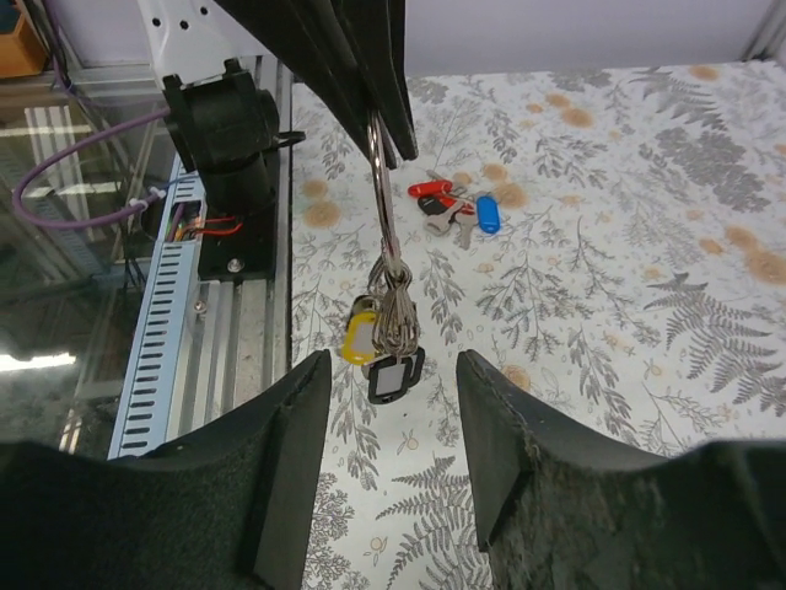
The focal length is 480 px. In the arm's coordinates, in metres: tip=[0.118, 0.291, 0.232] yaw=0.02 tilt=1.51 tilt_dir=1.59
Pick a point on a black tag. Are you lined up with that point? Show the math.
Black tag: at (396, 375)
Going straight down, the gripper lands at: (394, 522)
Error right in the picture ~ 0.000 m
Error up in the picture ~ 0.041 m
Picture right, in the arm's axes = (cos(yaw), sin(yaw)) = (cos(0.02), sin(0.02)) = (1.000, 0.020)
Picture up, in the arm's axes = (-sin(yaw), cos(yaw)) = (-0.020, 1.000)
Move = error right * picture right + error up * picture up = 0.000 * (1.000, 0.020) + 0.041 * (-0.020, 1.000) = (-0.001, 0.041) m
New position = tip + move = (0.118, 0.291) + (-0.001, 0.041) = (0.117, 0.332) m
Distance to move = sqrt((-0.001)**2 + 0.041**2) = 0.041 m
Lined up (within 0.02 m)? 0.041 >= 0.02, so no
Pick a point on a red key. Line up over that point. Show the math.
Red key: at (430, 188)
Going straight down, the gripper lands at: (394, 522)
Error right in the picture ~ 0.035 m
Error up in the picture ~ 0.329 m
Picture right, in the arm's axes = (cos(yaw), sin(yaw)) = (cos(0.02), sin(0.02)) = (1.000, 0.020)
Picture up, in the arm's axes = (-sin(yaw), cos(yaw)) = (-0.020, 1.000)
Move = error right * picture right + error up * picture up = 0.035 * (1.000, 0.020) + 0.329 * (-0.020, 1.000) = (0.028, 0.330) m
New position = tip + move = (0.118, 0.291) + (0.028, 0.330) = (0.146, 0.621) m
Distance to move = sqrt(0.028**2 + 0.330**2) = 0.331 m
Lined up already (within 0.02 m)? 0.331 >= 0.02, so no
